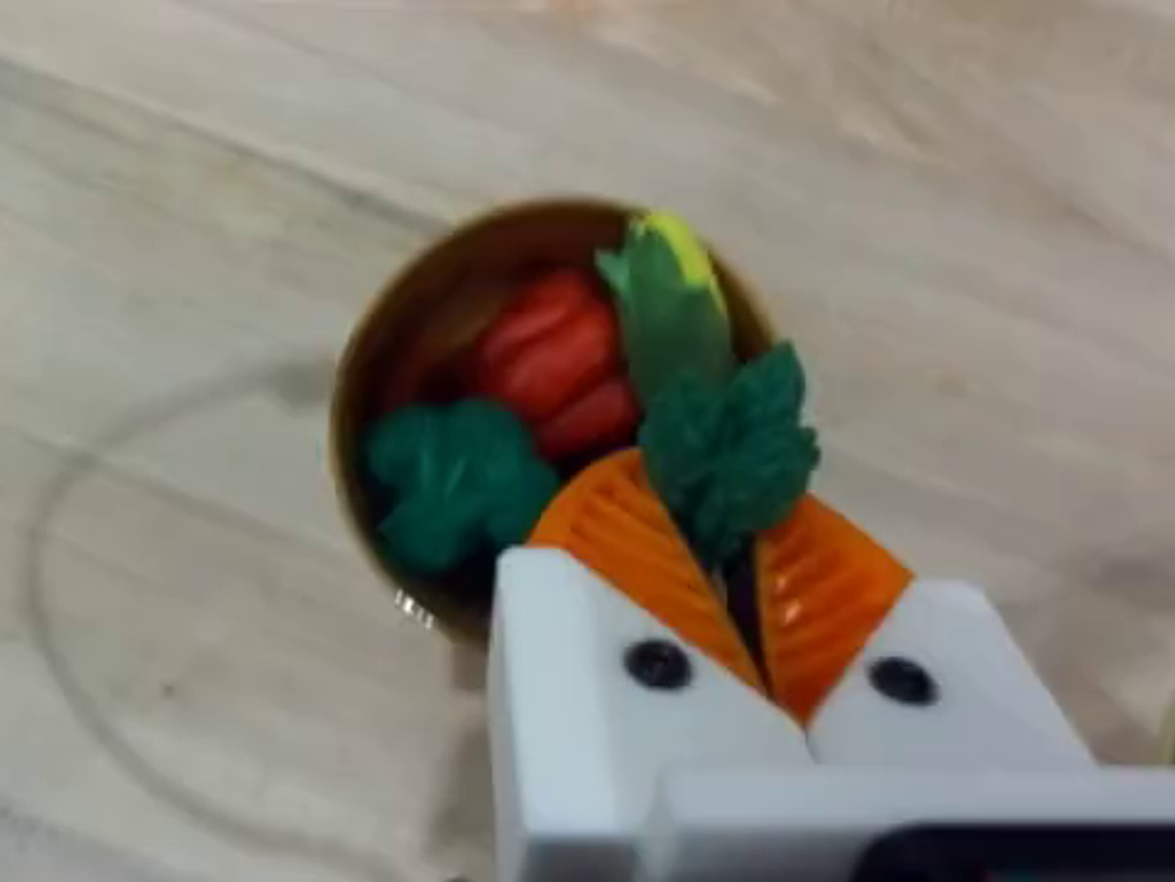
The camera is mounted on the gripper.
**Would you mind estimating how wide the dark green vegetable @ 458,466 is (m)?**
0.046 metres

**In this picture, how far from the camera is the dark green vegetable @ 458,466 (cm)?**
27.7 centimetres

